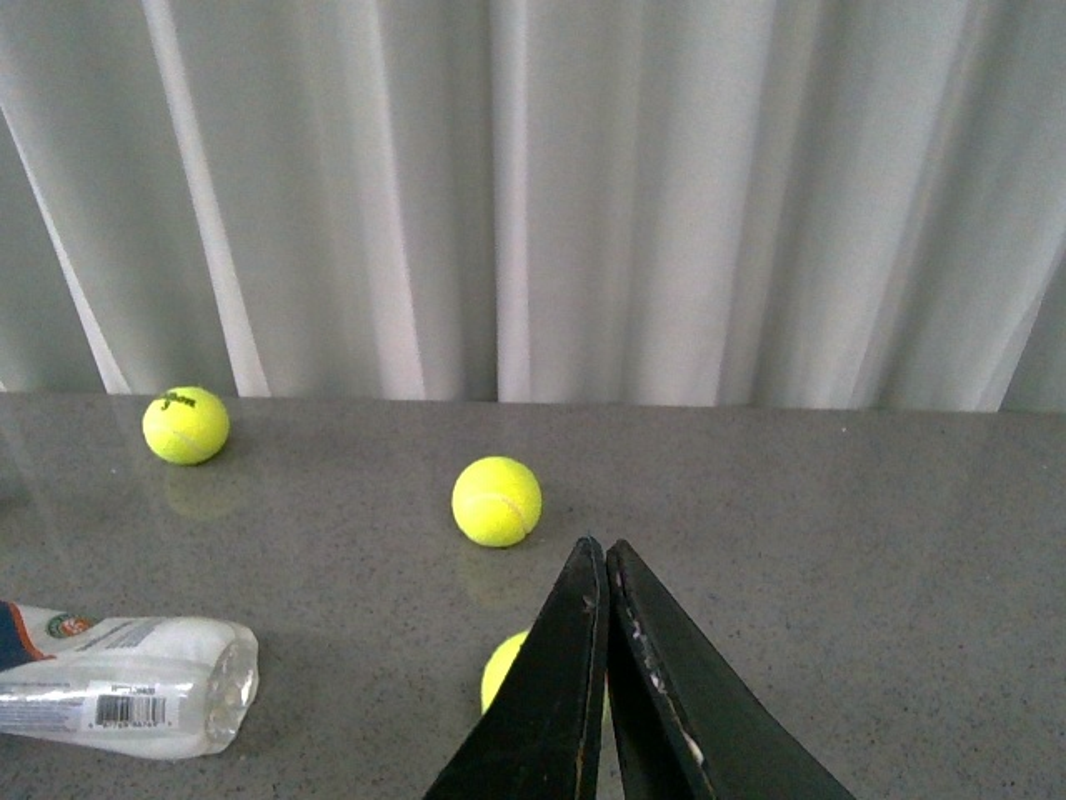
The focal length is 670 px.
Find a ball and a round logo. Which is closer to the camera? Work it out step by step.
Ball: pixel (497, 490), depth ≈ 47.9 cm
Round logo: pixel (64, 625), depth ≈ 35.3 cm
Comparison: 35.3 < 47.9
Closer to the camera: round logo
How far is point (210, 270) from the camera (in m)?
0.640
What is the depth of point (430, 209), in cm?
61.2
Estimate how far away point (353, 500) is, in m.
0.560
